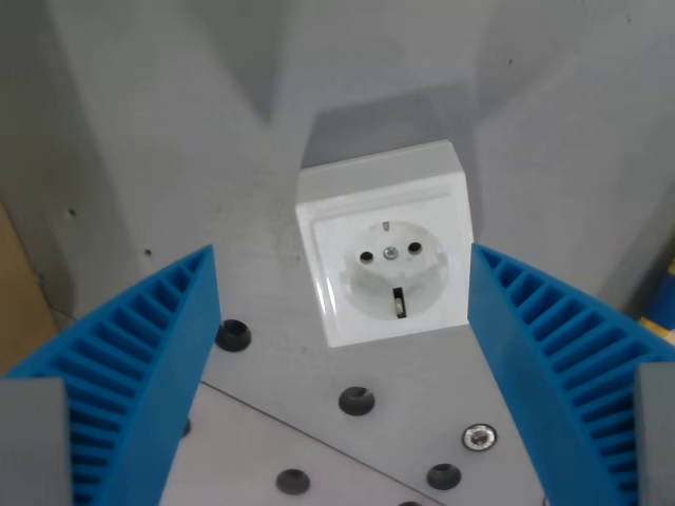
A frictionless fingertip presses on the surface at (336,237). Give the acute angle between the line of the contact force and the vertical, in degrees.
2

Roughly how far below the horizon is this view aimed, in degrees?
66

